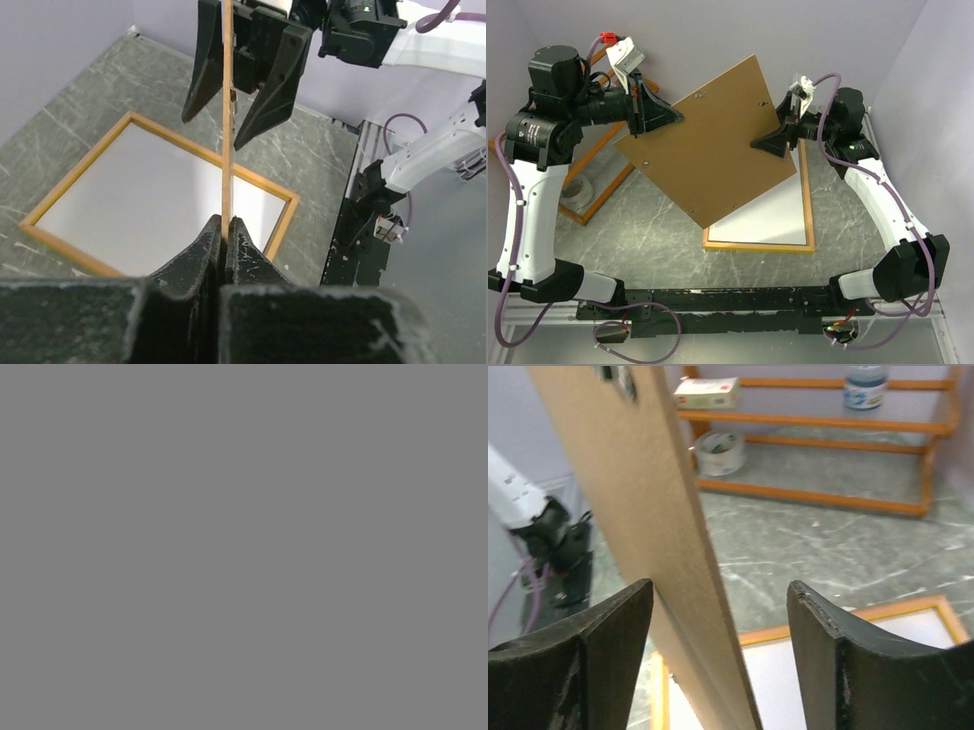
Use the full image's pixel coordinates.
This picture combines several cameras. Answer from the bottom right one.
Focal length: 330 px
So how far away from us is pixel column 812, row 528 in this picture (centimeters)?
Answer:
~61.3 cm
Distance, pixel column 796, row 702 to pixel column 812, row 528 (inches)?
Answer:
~12.1 in
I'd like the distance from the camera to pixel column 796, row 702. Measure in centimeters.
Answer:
~43.0 cm
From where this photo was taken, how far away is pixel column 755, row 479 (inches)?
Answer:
~28.0 in
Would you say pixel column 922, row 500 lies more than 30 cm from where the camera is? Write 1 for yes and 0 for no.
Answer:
1
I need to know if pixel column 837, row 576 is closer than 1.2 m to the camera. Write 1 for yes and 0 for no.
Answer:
1
